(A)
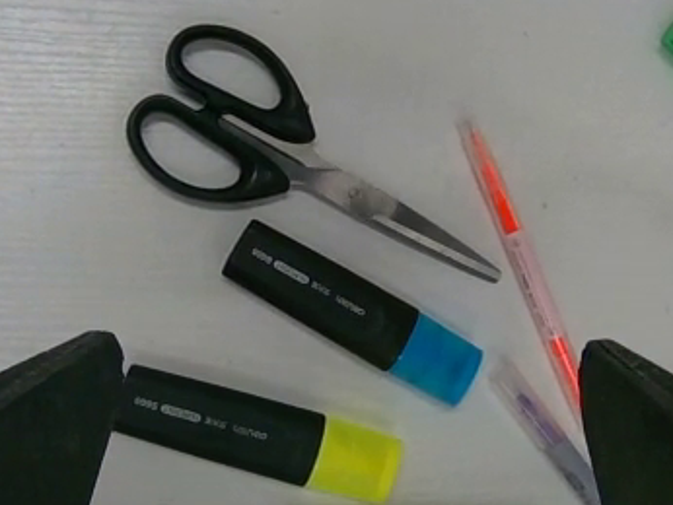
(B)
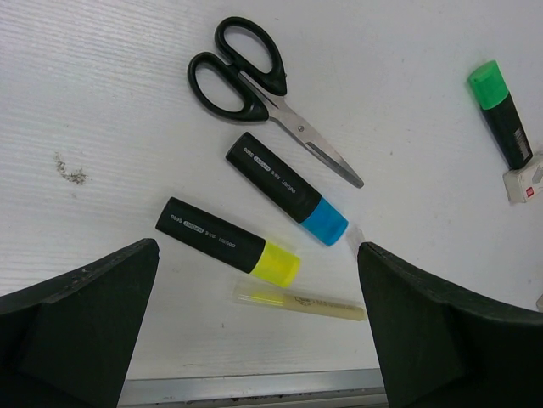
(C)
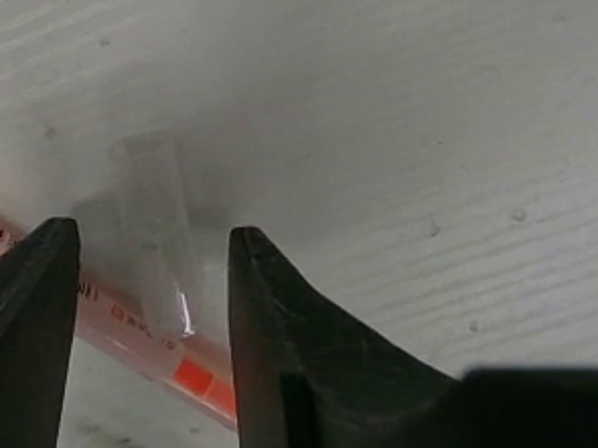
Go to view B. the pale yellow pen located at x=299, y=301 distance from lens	26.0cm
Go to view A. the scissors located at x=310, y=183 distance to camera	29.1cm
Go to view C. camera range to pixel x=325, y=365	8.5cm
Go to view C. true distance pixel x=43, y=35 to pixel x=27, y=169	2.6cm
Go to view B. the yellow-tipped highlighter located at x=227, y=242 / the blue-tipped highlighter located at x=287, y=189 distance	5.6cm
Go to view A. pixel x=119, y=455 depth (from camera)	27.1cm
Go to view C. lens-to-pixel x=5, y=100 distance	13.5cm
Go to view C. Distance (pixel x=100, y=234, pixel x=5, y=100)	3.2cm
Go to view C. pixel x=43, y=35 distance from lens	13.1cm
